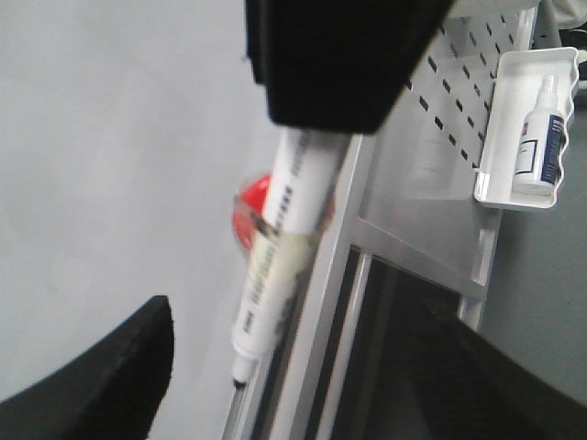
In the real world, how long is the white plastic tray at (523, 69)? 19.5 cm.
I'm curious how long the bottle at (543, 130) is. 14.4 cm.
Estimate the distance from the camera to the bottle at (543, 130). 49.5 cm.
